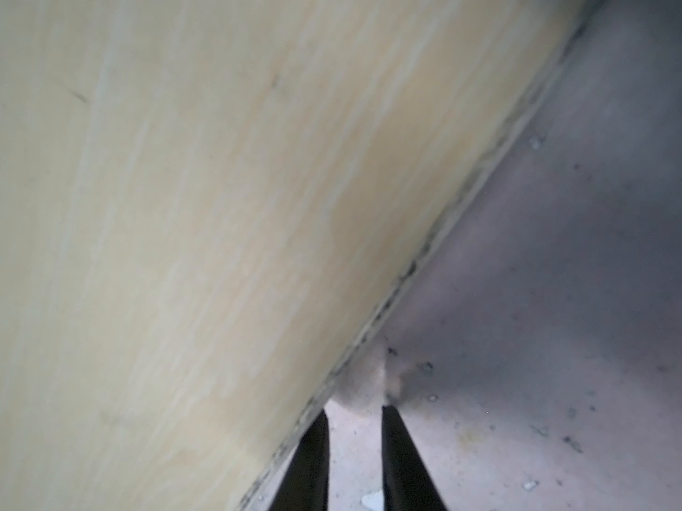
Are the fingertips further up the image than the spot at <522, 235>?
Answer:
No.
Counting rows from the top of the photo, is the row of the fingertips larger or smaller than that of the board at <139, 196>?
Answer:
The row number is larger for the fingertips.
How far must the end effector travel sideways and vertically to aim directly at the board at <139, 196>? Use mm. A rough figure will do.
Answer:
47 mm to the left and 65 mm up, roughly.
